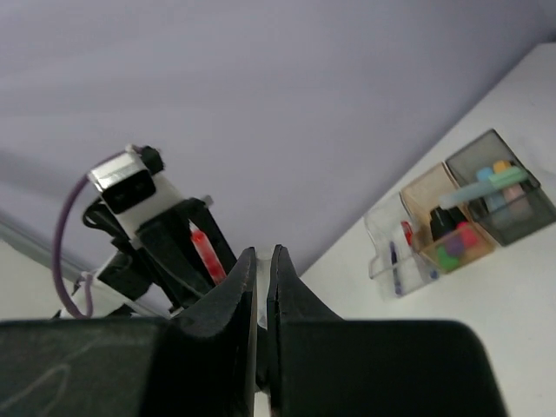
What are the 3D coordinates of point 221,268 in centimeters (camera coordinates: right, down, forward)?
(-4.0, 4.0, 24.1)

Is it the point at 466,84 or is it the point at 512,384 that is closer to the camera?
the point at 512,384

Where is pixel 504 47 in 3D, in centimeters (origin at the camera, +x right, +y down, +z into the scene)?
(44.1, -32.2, 66.7)

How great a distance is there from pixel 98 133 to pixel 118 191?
18.58 inches

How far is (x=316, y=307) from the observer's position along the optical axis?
0.082 m

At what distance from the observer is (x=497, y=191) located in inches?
18.62

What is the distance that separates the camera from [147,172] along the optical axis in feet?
0.888

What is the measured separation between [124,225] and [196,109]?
0.426 meters

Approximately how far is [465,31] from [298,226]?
1.668ft

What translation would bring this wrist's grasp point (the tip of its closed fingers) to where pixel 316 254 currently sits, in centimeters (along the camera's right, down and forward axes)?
(9.2, 8.4, 66.1)

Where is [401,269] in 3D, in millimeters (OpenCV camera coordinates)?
(173, 83, 486)

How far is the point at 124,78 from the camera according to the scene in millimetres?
624

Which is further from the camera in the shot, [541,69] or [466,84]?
[466,84]

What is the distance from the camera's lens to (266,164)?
28.34 inches

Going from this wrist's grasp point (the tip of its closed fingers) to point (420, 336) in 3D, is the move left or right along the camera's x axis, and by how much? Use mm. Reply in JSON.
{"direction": "right", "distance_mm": 19}

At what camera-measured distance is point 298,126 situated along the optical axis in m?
0.695

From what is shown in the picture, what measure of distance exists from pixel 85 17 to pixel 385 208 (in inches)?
24.25

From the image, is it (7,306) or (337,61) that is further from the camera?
(7,306)

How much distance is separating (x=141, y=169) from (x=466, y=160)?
0.480 metres

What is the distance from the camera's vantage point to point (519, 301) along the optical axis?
38.1 cm

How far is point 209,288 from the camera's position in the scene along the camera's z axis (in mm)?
270

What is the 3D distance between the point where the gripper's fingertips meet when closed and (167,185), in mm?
181

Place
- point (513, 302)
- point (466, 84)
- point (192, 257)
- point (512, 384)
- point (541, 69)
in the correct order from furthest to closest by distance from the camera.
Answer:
point (466, 84)
point (541, 69)
point (513, 302)
point (512, 384)
point (192, 257)

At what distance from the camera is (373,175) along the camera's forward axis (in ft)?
2.447

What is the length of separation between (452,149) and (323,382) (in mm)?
714

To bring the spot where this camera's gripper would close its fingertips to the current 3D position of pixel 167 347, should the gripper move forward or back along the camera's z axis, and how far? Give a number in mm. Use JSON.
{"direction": "back", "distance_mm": 115}

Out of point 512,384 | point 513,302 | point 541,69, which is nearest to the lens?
point 512,384
